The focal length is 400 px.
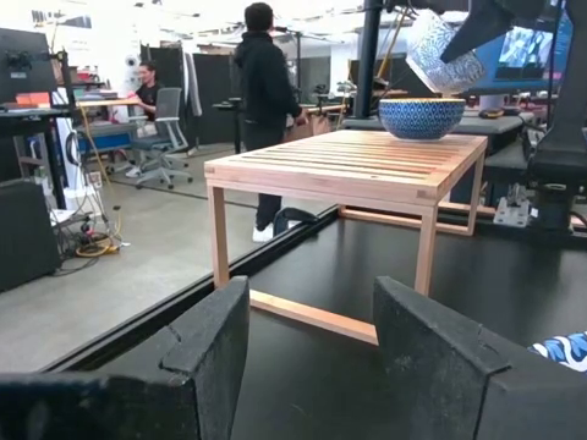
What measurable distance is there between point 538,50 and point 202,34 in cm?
482.7

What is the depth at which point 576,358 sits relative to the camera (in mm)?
331

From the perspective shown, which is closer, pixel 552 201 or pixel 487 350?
pixel 487 350

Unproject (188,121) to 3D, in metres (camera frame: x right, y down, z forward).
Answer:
(-1.292, -1.212, 4.830)

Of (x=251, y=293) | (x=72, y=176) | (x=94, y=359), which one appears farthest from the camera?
(x=72, y=176)

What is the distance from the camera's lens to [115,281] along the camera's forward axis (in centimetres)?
237.5

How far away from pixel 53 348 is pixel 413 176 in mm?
1948

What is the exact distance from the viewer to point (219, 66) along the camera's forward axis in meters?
4.91

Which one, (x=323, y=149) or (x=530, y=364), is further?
(x=323, y=149)

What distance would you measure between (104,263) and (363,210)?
2339 mm

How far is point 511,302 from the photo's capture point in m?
0.48

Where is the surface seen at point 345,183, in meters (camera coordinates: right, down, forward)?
(0.047, -0.033, 0.368)

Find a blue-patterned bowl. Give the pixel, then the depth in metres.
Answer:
(421,116), 0.545 metres

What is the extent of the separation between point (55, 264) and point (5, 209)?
46.1 cm

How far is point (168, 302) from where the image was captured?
443 millimetres

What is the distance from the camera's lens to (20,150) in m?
3.39

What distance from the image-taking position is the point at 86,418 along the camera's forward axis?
35 millimetres

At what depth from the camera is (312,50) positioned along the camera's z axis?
16.373 ft
